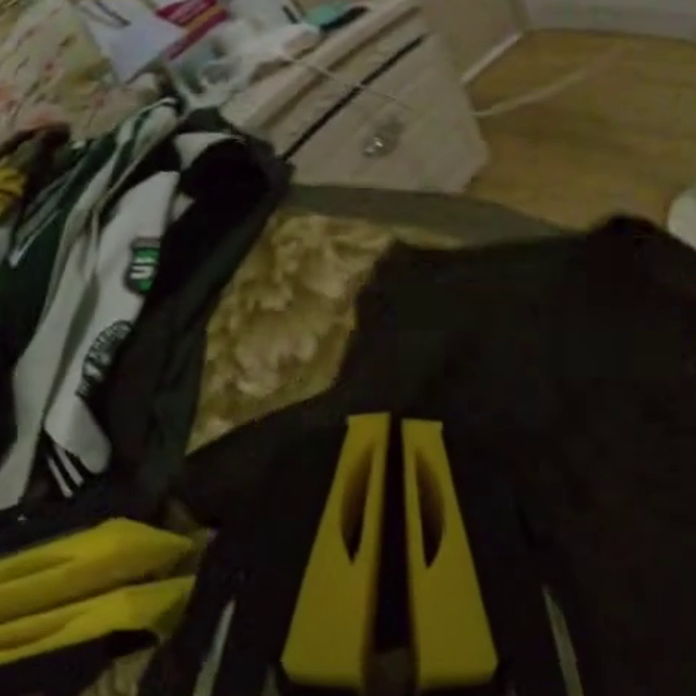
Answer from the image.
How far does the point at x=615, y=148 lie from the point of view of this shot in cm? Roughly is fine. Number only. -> 86
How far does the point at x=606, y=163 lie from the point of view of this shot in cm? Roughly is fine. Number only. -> 85
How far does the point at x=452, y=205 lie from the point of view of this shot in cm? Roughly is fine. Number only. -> 30
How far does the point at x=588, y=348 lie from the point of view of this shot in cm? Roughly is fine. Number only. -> 18
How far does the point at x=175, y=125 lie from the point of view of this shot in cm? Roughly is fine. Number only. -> 47
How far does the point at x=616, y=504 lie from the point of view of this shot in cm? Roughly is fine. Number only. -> 14
